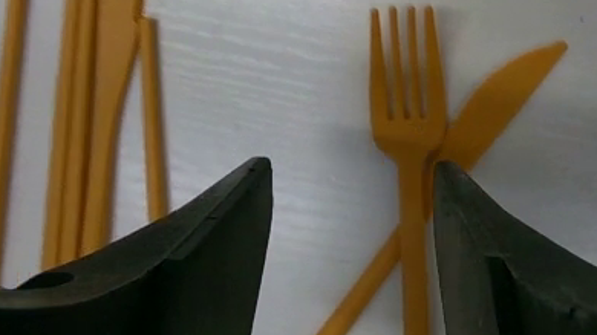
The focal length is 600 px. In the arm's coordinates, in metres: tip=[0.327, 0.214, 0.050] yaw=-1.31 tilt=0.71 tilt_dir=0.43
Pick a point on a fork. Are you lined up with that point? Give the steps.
Fork: pixel (409, 115)
Spot straight below the gripper: (372, 137)
Error right in the picture: about 0.011 m
Error up in the picture: about 0.007 m
Picture right, in the arm's axes = (cos(yaw), sin(yaw)) = (cos(-1.31), sin(-1.31)) = (0.258, -0.966)
Picture up, in the arm's axes = (-sin(yaw), cos(yaw)) = (0.966, 0.258)
Move = error right * picture right + error up * picture up = 0.011 * (0.258, -0.966) + 0.007 * (0.966, 0.258) = (0.010, -0.009) m
Goal = tip + move = (0.327, 0.214) + (0.010, -0.009) = (0.337, 0.205) m
Length of the move = sqrt(0.010^2 + (-0.009)^2) = 0.013 m
Lined up (within 0.02 m)? 0.013 < 0.02, so yes
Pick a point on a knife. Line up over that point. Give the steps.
Knife: pixel (493, 104)
Spot straight below the gripper: (372, 137)
Error right in the picture: about 0.037 m
Error up in the picture: about 0.011 m
Picture right, in the arm's axes = (cos(yaw), sin(yaw)) = (cos(-1.31), sin(-1.31)) = (0.258, -0.966)
Picture up, in the arm's axes = (-sin(yaw), cos(yaw)) = (0.966, 0.258)
Move = error right * picture right + error up * picture up = 0.037 * (0.258, -0.966) + 0.011 * (0.966, 0.258) = (0.020, -0.033) m
Goal = tip + move = (0.327, 0.214) + (0.020, -0.033) = (0.347, 0.181) m
Length of the move = sqrt(0.020^2 + (-0.033)^2) = 0.039 m
Lined up before moving (within 0.02 m)? 0.039 >= 0.02, so no
